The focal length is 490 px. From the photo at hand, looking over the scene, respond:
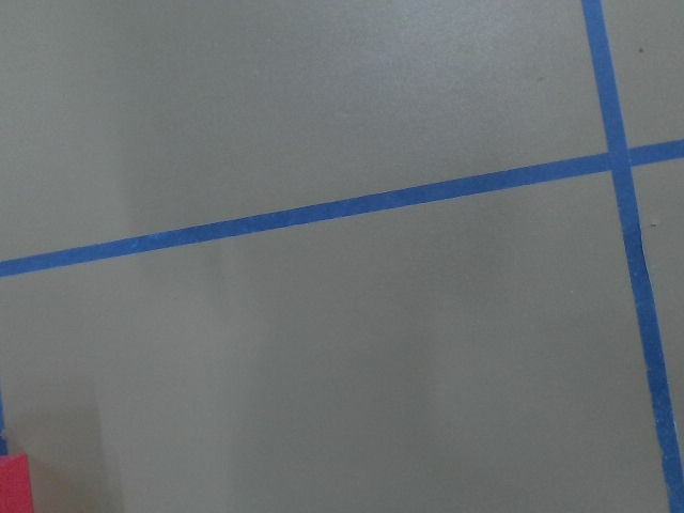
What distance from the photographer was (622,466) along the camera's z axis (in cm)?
26.7

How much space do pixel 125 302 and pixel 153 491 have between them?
11.6 centimetres

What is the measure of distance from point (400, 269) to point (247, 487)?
0.158 meters

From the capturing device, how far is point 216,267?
29.8 centimetres

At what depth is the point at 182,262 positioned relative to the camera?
30.1cm

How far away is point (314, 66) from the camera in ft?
0.958

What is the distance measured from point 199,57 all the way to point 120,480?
26.5 cm

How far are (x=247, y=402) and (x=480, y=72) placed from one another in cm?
23.5

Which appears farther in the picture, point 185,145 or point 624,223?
point 185,145

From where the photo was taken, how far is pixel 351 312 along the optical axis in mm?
287

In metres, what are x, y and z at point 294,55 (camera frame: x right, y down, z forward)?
(-0.028, -0.119, 0.294)

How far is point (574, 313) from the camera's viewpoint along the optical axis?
27.1 centimetres

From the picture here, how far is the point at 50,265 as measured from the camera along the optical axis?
0.311 m

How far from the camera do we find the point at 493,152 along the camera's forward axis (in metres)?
0.278

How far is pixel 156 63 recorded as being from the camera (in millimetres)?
305

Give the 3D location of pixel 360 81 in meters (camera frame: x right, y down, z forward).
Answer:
(0.011, -0.101, 0.288)

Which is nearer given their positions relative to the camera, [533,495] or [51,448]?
[533,495]

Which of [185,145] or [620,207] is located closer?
[620,207]

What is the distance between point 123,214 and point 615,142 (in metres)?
0.290

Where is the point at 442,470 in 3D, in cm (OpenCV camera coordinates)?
(5.7, 12.2, 27.9)

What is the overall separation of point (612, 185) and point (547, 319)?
81mm
